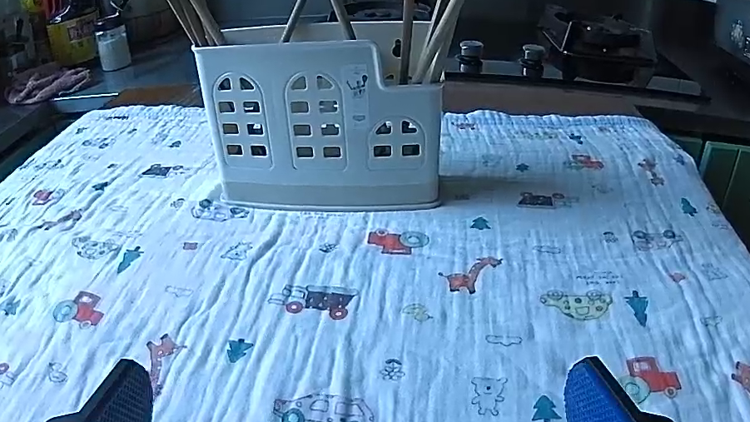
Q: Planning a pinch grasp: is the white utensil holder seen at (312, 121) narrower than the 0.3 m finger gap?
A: Yes
